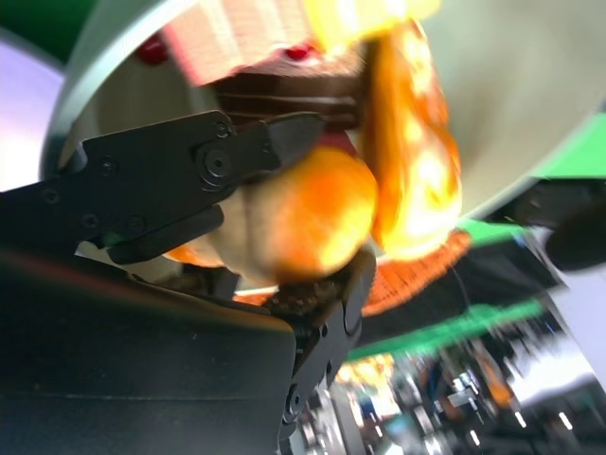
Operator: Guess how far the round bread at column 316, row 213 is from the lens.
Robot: Roughly 0.109 meters from the viewpoint.
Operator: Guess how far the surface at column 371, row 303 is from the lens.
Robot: Roughly 0.436 meters from the viewpoint.
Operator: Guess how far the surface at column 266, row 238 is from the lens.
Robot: Roughly 0.110 meters from the viewpoint.
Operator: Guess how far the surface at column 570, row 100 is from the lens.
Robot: Roughly 0.145 meters from the viewpoint.
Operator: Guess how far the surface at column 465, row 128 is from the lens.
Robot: Roughly 0.189 meters from the viewpoint.
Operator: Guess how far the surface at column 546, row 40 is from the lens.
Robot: Roughly 0.147 meters from the viewpoint.
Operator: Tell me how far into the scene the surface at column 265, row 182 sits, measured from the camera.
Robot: 0.108 meters from the camera.
